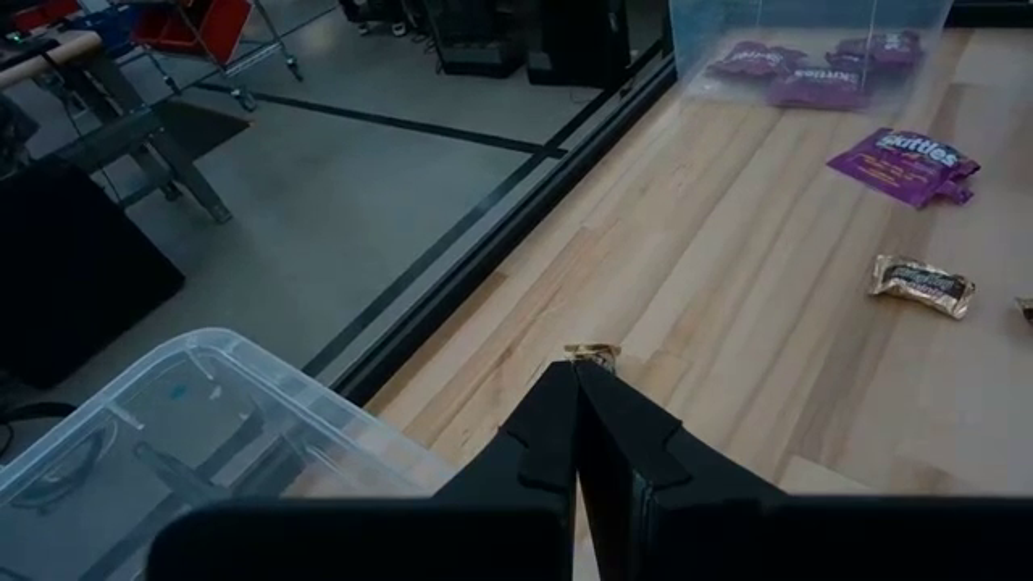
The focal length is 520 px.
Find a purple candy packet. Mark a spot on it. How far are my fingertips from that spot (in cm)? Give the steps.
Where the fingertips would meet: at (568, 386), depth ≈ 11.0 cm
Purple candy packet: at (906, 163), depth ≈ 39.4 cm
Forward = object depth - fingertip depth = 39.4 - 11.0 = 28.4 cm
Right of the fingertips ≈ 28.4 cm
Down from the fingertips ≈ -11.9 cm
Straight-line distance = √(forward² + right² + down²) = √(28.4² + 28.4² + (-11.9)²) = 41.9 cm
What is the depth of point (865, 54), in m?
0.437
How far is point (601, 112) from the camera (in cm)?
230.1
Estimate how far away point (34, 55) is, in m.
1.764
